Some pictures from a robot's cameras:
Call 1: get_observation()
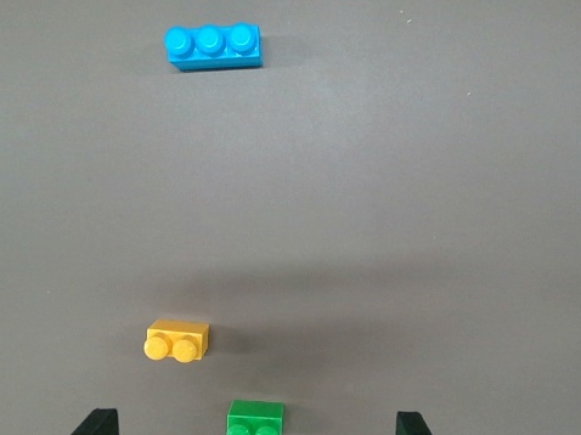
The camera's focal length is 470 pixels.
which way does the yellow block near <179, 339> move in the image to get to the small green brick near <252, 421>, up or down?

Down.

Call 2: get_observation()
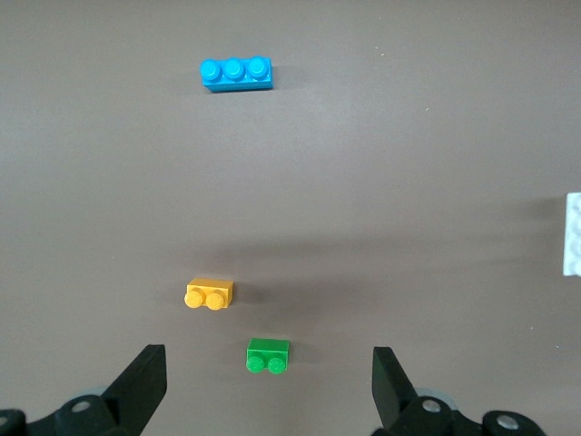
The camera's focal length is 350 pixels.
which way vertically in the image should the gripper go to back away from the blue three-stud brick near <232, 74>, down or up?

Down.

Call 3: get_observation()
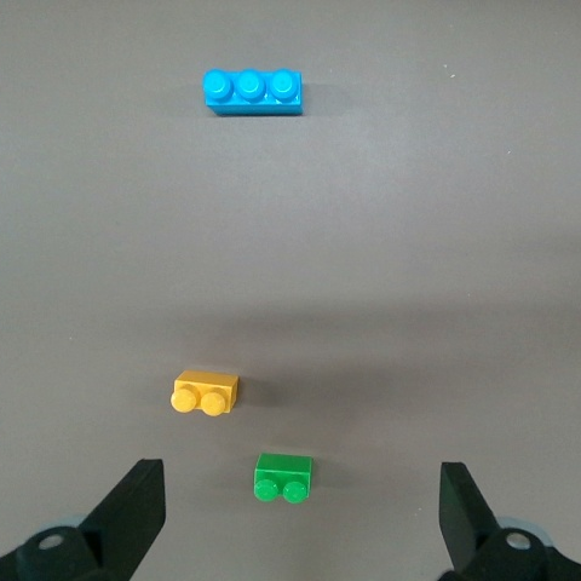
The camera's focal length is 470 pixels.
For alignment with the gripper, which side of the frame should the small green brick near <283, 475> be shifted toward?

Right.

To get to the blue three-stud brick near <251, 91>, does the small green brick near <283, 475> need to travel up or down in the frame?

Up.

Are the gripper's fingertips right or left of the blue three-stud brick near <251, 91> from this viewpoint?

Right.

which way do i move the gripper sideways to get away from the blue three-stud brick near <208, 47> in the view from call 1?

Right.

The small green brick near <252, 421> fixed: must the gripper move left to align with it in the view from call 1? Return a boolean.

True

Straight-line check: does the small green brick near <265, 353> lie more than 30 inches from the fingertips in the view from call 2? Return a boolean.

False

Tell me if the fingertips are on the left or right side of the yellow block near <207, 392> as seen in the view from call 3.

Right.

